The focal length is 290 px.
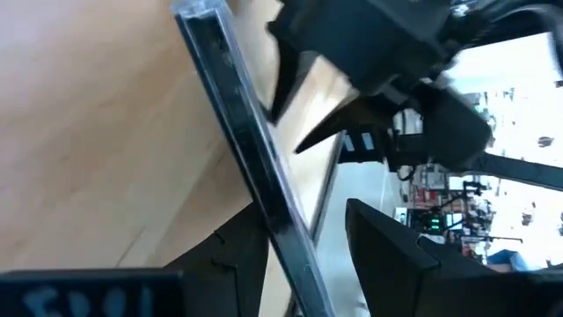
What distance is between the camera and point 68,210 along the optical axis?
109mm

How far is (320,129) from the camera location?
0.665ft

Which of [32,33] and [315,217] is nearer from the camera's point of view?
[32,33]

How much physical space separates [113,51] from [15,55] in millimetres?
36

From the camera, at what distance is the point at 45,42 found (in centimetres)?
10.6

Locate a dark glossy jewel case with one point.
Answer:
(238,124)

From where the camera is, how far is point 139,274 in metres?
0.035

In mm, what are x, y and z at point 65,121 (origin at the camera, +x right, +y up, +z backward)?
(-85, 16, -110)

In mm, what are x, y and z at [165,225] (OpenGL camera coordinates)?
(-61, -33, -146)

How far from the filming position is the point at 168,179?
0.488 feet

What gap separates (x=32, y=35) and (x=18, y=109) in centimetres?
2.8

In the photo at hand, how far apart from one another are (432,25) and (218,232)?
112 millimetres

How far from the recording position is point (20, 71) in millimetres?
99

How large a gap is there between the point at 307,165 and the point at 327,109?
9.1 cm

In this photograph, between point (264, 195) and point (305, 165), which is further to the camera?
point (305, 165)

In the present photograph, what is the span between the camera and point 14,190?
9.6cm

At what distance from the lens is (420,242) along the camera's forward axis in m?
0.071
